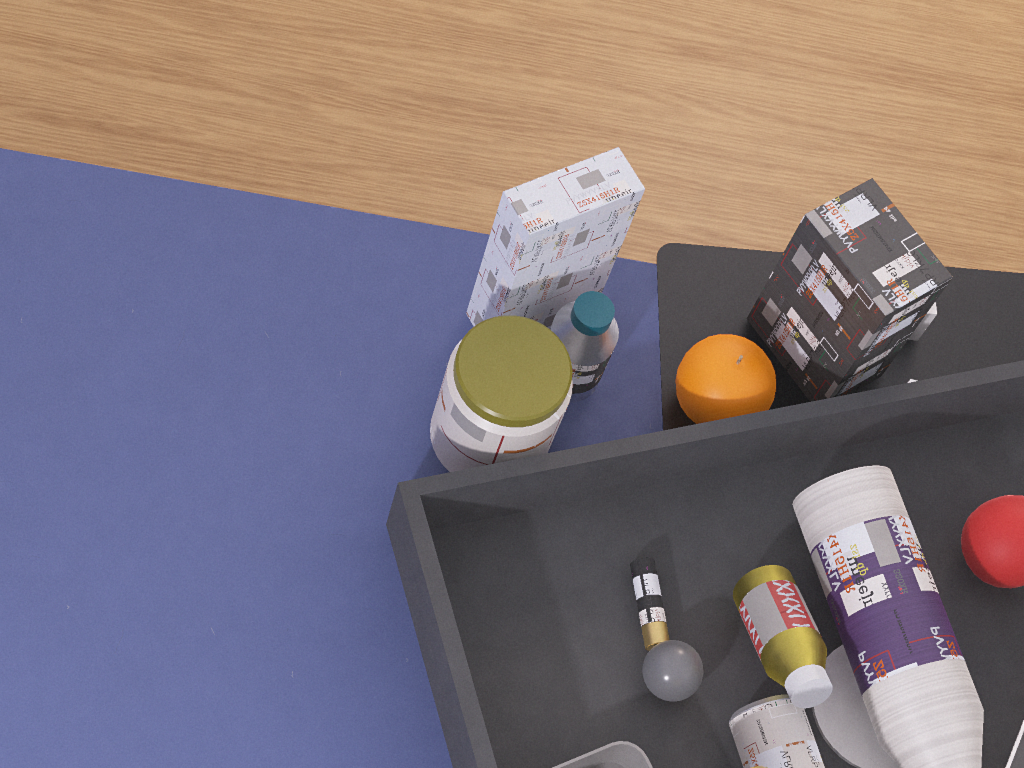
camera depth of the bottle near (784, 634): 1.41 m
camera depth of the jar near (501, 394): 1.40 m
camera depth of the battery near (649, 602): 1.45 m
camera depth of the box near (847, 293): 1.46 m
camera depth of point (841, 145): 2.49 m
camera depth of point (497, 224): 1.44 m
